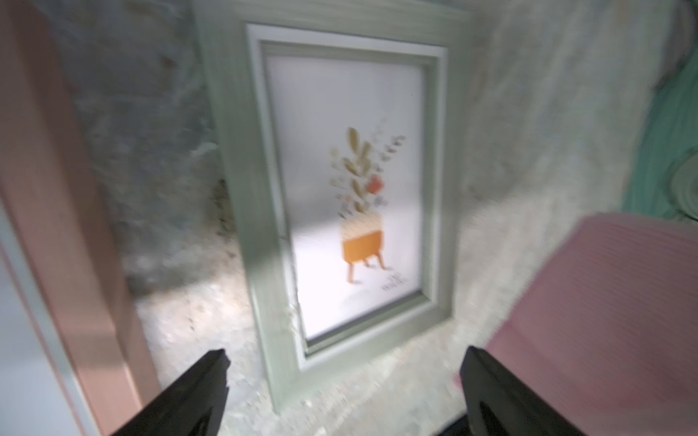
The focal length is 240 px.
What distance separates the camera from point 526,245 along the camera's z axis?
256 mm

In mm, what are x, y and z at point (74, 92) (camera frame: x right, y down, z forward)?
(-99, -44, 89)

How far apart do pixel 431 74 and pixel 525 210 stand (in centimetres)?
17.1

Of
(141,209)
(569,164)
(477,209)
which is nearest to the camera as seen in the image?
(141,209)

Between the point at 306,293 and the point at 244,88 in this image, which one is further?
the point at 306,293

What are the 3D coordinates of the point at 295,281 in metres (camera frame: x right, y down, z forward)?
(-0.028, 0.032, 0.140)

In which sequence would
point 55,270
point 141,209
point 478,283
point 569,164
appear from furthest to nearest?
point 569,164
point 478,283
point 141,209
point 55,270

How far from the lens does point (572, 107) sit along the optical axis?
24.0 cm

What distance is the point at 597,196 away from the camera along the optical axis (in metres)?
0.31

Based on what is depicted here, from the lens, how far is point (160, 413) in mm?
64

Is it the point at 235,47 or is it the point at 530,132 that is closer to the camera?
the point at 235,47

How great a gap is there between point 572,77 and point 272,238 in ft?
0.99

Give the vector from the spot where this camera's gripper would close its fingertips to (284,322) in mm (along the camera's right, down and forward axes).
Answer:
(-35, 4, 47)

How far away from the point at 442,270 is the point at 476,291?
78 mm

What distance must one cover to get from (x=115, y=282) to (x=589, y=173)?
43.7 centimetres

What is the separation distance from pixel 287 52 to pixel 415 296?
168mm

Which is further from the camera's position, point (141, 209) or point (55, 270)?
point (141, 209)

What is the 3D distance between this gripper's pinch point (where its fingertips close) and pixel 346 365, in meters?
0.09

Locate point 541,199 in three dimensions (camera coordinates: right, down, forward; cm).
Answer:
(20.3, -2.1, 25.2)

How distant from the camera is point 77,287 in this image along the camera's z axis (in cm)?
8.8

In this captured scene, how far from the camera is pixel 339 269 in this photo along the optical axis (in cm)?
15.0

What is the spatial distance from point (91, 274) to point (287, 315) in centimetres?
8.7

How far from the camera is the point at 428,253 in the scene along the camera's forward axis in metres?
0.18

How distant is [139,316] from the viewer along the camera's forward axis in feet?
0.37

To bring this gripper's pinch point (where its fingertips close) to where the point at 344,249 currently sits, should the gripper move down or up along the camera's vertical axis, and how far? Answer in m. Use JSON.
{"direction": "up", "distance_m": 0.034}

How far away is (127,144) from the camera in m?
0.10

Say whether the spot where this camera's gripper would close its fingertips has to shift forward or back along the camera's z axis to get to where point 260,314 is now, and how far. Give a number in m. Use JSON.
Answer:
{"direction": "forward", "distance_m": 0.039}
